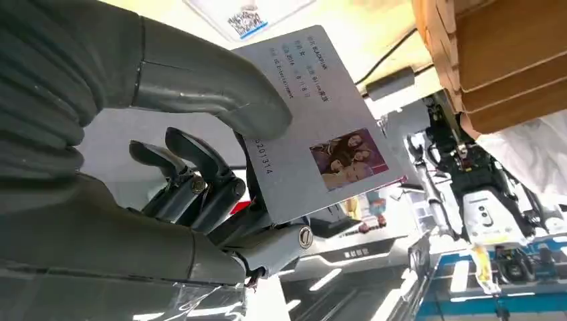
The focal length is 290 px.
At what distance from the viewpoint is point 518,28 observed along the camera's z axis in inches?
7.93

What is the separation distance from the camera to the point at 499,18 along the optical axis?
0.209 m

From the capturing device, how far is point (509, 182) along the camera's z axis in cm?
188.8

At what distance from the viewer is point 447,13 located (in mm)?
163
